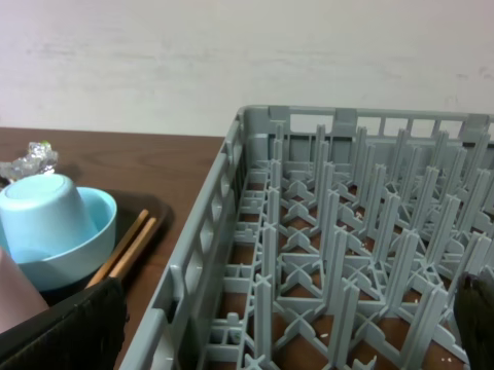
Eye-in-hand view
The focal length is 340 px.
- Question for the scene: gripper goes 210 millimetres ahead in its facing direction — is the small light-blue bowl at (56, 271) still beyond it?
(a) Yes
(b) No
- b
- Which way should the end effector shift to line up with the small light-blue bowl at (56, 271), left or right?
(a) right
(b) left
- b
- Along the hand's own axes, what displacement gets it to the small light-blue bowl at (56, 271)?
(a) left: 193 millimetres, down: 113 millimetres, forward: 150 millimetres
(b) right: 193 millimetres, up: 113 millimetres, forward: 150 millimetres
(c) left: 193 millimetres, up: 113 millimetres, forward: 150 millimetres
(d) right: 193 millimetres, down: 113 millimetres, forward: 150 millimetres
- a
